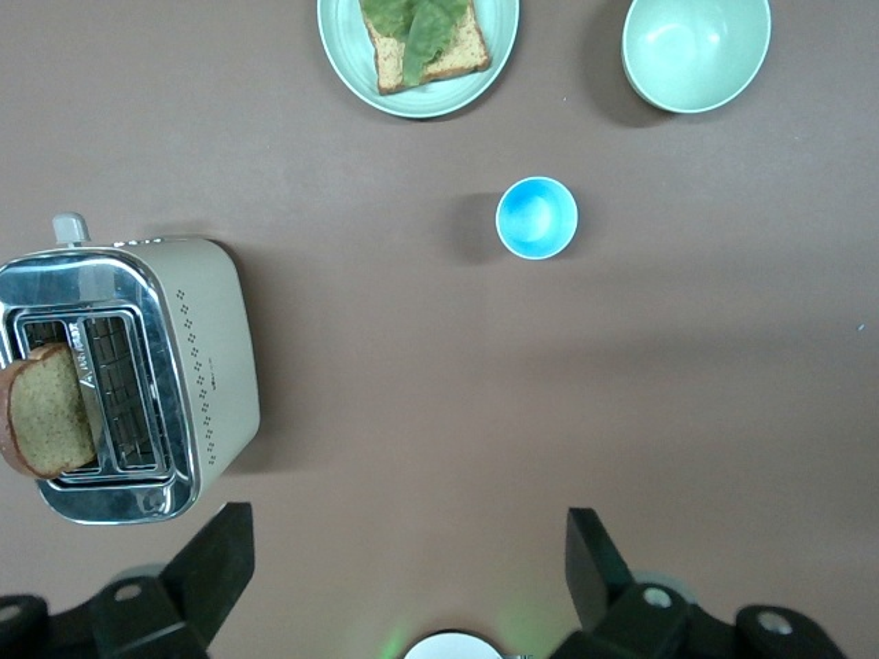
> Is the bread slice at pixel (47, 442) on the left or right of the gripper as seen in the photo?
left
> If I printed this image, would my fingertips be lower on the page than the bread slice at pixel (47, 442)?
yes
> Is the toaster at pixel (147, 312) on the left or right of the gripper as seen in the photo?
left
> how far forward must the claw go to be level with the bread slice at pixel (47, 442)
around 10.6 inches
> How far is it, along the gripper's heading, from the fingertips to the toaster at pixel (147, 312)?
around 11.0 inches
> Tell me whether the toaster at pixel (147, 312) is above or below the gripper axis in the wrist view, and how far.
up: 2.2 inches
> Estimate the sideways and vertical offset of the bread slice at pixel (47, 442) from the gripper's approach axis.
left: 12.6 inches, down: 2.0 inches
